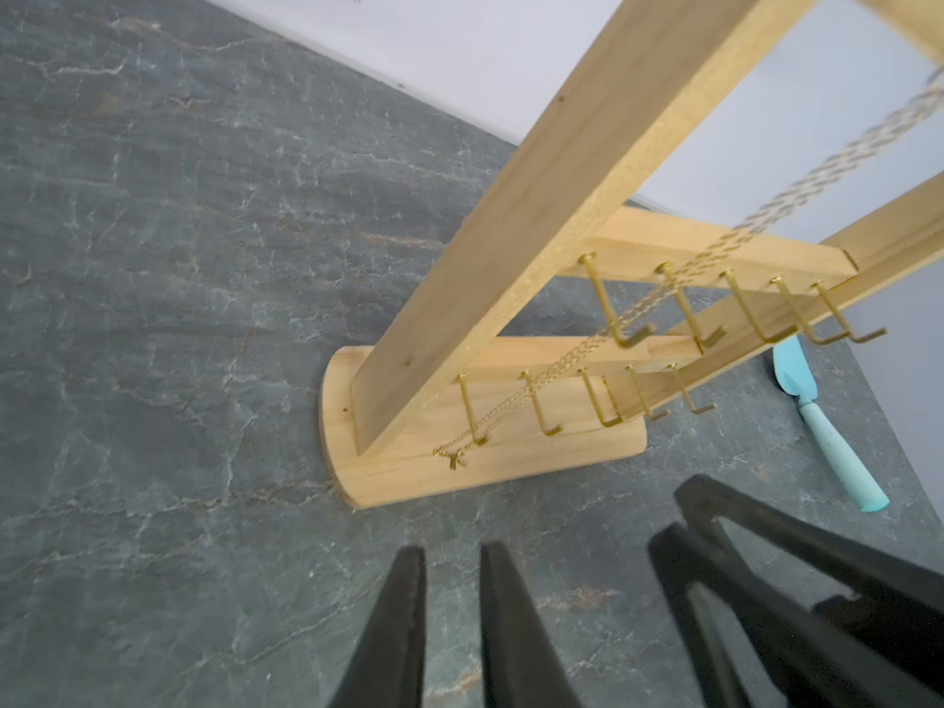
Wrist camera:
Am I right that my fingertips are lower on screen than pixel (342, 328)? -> Yes.
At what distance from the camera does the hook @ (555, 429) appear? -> The depth of the hook @ (555, 429) is 12.3 inches.
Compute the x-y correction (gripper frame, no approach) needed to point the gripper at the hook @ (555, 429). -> The sideways and vertical offset from the gripper's axis to the hook @ (555, 429) is 3.1 inches right and 4.7 inches down.
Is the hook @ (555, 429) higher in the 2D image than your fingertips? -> Yes.
